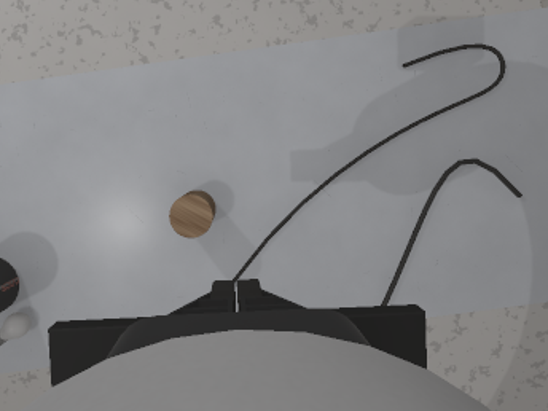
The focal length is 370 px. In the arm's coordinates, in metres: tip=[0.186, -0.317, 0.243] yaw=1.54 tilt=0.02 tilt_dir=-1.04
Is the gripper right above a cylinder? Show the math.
Cylinder: at (193, 214)
Going straight down, the gripper lands at: (236, 218)
Gap right in the picture ~ -0.033 m
Gap up in the picture ~ 0.013 m
Picture right, in the arm's axes = (cos(yaw), sin(yaw)) = (cos(1.54), sin(1.54)) = (0.031, 1.000)
Picture up, in the arm's axes = (-sin(yaw), cos(yaw)) = (-1.000, 0.031)
Move = gap right * picture right + gap up * picture up = -0.033 * (0.031, 1.000) + 0.013 * (-1.000, 0.031) = (-0.014, -0.033) m
Target = tip + move = (0.186, -0.317) + (-0.014, -0.033) = (0.172, -0.350) m
Distance to move = sqrt((-0.014)**2 + (-0.033)**2) = 0.036 m
Lined up (within 0.02 m)? 0.036 >= 0.02, so no
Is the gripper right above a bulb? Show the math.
Bulb: at (11, 328)
Going straight down, the gripper lands at: (236, 218)
Gap right in the picture ~ -0.200 m
Gap up in the picture ~ -0.084 m
Picture right, in the arm's axes = (cos(yaw), sin(yaw)) = (cos(1.54), sin(1.54)) = (0.031, 1.000)
Picture up, in the arm's axes = (-sin(yaw), cos(yaw)) = (-1.000, 0.031)
Move = gap right * picture right + gap up * picture up = -0.200 * (0.031, 1.000) + (-0.084) * (-1.000, 0.031) = (0.078, -0.203) m
Target = tip + move = (0.186, -0.317) + (0.078, -0.203) = (0.264, -0.520) m
Distance to move = sqrt(0.078**2 + (-0.203)**2) = 0.217 m
Lined up (within 0.02 m)? 0.217 >= 0.02, so no
